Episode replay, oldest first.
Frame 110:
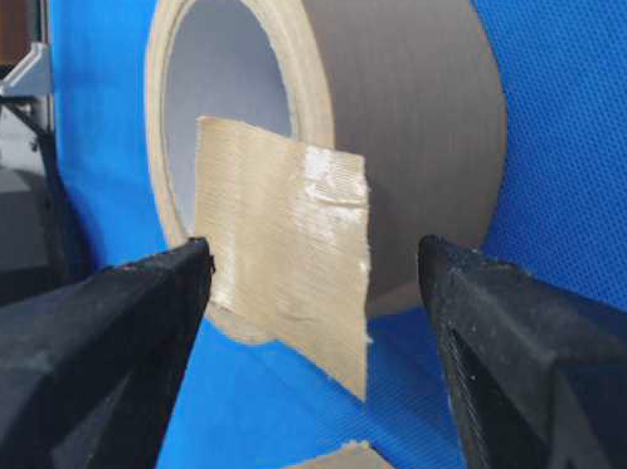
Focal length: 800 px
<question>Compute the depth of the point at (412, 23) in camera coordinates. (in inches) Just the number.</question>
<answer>6.3</answer>
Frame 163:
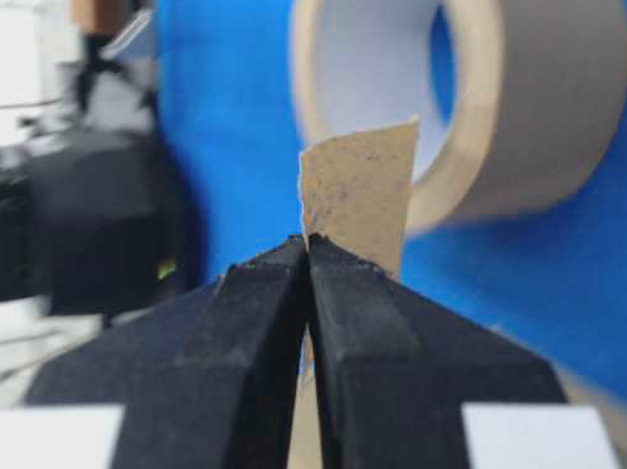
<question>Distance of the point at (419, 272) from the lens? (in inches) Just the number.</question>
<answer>11.3</answer>
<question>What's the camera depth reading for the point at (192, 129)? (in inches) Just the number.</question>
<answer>17.3</answer>
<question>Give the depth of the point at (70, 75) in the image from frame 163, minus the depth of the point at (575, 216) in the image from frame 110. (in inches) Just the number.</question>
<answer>16.2</answer>
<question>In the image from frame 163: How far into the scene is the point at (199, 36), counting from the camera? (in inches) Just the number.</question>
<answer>16.3</answer>
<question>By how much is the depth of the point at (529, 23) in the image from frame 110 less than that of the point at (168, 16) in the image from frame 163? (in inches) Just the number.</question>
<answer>11.2</answer>
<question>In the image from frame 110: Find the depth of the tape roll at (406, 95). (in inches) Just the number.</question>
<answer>6.1</answer>
